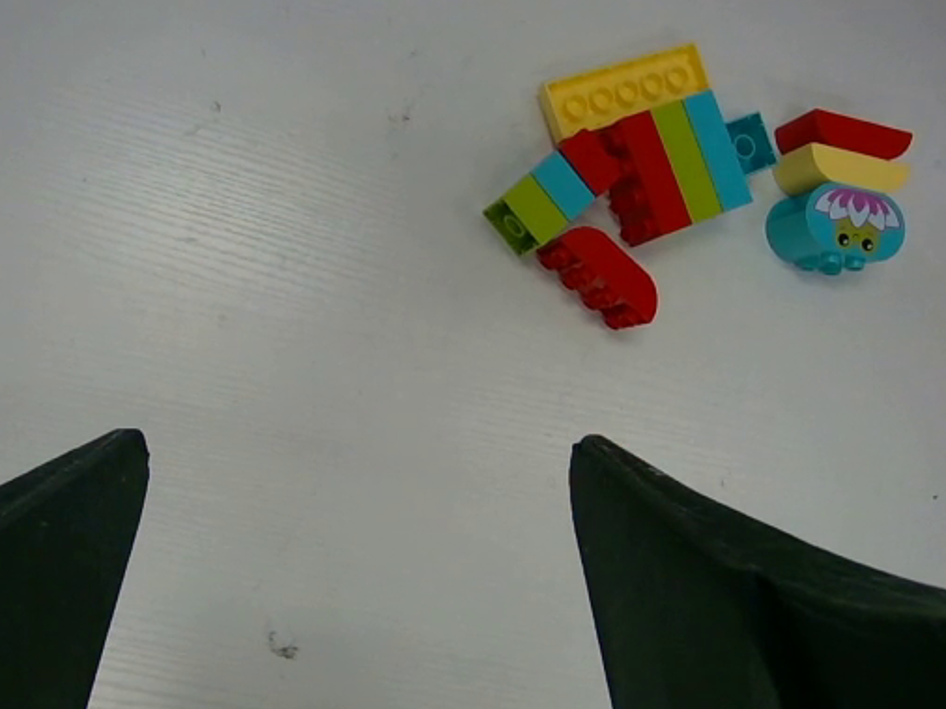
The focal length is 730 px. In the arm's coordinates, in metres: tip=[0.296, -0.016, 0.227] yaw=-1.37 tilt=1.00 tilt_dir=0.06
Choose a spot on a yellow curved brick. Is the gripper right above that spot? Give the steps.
Yellow curved brick: pixel (817, 165)
Going straight down, the gripper lands at: (275, 444)
Error right in the picture ≈ 0.281 m
Error up in the picture ≈ 0.148 m
Picture right, in the arm's axes = (cos(yaw), sin(yaw)) = (cos(-1.37), sin(-1.37)) = (0.199, -0.980)
Picture up, in the arm's axes = (-sin(yaw), cos(yaw)) = (0.980, 0.199)
Move = error right * picture right + error up * picture up = 0.281 * (0.199, -0.980) + 0.148 * (0.980, 0.199) = (0.201, -0.246) m
Target = tip + move = (0.296, -0.016) + (0.201, -0.246) = (0.497, -0.262) m
Length of the move = sqrt(0.201^2 + (-0.246)^2) = 0.318 m
Lined up (within 0.02 m)? 0.318 >= 0.02, so no
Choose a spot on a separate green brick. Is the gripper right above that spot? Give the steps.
Separate green brick: pixel (672, 118)
Going straight down, the gripper lands at: (275, 444)
Error right in the picture ≈ 0.193 m
Error up in the picture ≈ 0.164 m
Picture right, in the arm's axes = (cos(yaw), sin(yaw)) = (cos(-1.37), sin(-1.37)) = (0.199, -0.980)
Picture up, in the arm's axes = (-sin(yaw), cos(yaw)) = (0.980, 0.199)
Move = error right * picture right + error up * picture up = 0.193 * (0.199, -0.980) + 0.164 * (0.980, 0.199) = (0.199, -0.157) m
Target = tip + move = (0.296, -0.016) + (0.199, -0.157) = (0.495, -0.173) m
Length of the move = sqrt(0.199^2 + (-0.157)^2) = 0.253 m
Lined up (within 0.02 m)? 0.253 >= 0.02, so no
